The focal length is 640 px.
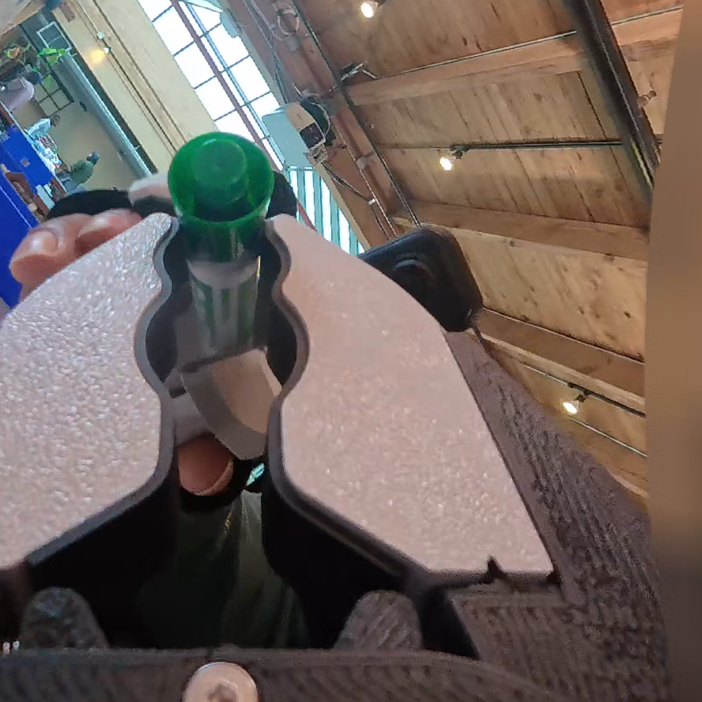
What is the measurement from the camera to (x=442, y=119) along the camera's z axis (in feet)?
15.93

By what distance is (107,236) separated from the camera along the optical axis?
0.16 metres

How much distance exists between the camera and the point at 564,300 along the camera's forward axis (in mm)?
5116

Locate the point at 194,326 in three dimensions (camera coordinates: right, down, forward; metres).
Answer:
(-0.035, -0.006, 0.136)

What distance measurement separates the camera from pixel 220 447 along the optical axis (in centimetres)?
17.9

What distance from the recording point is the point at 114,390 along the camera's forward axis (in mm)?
81

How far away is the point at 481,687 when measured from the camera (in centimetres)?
5.8

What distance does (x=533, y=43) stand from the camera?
3551mm

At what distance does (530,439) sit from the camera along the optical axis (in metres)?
0.09

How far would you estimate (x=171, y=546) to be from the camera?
3.17 inches
